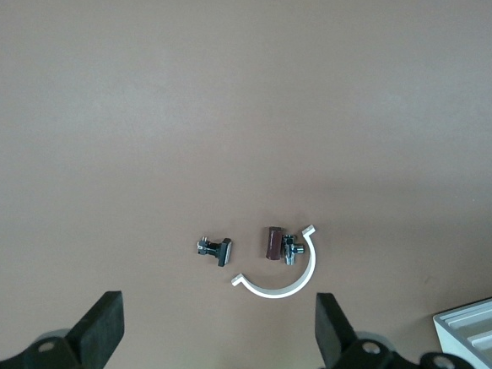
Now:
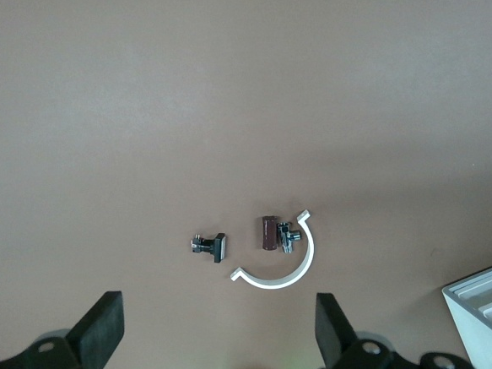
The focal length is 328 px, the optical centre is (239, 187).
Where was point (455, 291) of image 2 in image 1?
[445, 320]
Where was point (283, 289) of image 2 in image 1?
[281, 299]
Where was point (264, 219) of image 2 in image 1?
[271, 229]
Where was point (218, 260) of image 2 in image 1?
[221, 264]
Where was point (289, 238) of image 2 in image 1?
[293, 250]
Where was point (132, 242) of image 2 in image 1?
[140, 238]
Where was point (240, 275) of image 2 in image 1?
[241, 281]
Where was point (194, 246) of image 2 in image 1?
[200, 248]
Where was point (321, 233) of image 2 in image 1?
[322, 249]
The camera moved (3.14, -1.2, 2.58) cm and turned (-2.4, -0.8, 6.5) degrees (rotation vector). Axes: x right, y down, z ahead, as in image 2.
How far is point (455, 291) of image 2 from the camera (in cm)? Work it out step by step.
Same point in image 1: (445, 320)
Lens distortion: small
With the camera's turn undone = (445, 320) rotated by (2.4, 0.8, -6.5) degrees = (461, 281)
Parallax in y = 281 - 291 = -10 px
Pixels from centre = 281 - 187 = 94 px
Depth = (focal length * move down - pixels from centre * move ahead) / parallax = (328 * (-1.2) - 94 * 2.58) / (-10) = (-393.6 - 242.52) / (-10) = -636.12 / (-10) = 63.6 cm
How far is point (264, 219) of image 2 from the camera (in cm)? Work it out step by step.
Same point in image 1: (271, 229)
Lens distortion: small
With the camera's turn undone = (271, 229) rotated by (2.4, 0.8, -6.5) degrees = (279, 211)
Parallax in x = 279 - 264 = 15 px
Pixels from centre = 279 - 239 = 40 px
Depth = (focal length * move right - pixels from centre * move ahead) / parallax = (328 * 3.14 - 40 * 2.58) / 15 = (1029.92 - 103.2) / 15 = 926.72 / 15 = 61.8 cm
